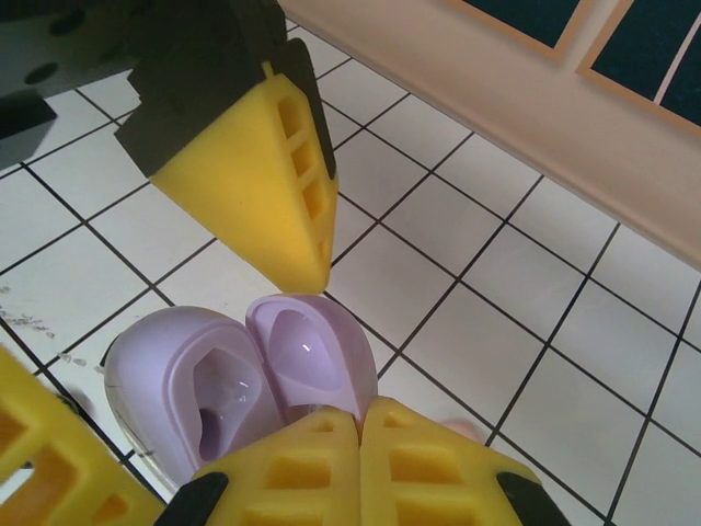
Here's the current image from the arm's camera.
The surface at (592,374) lies at roughly 0.39 metres from the camera.
The z-distance from the camera to the surface at (198,399) is 0.08 metres.
Between the surface at (170,434) and the surface at (187,173), the more distant from the lens is the surface at (187,173).
Of the pair the surface at (290,465) and the surface at (643,384), the one farther out is the surface at (643,384).
In the real scene, the surface at (198,399) and the surface at (592,374) are separated by 0.40 metres, point to point.
The range from the camera to the surface at (282,187) is 0.11 metres.
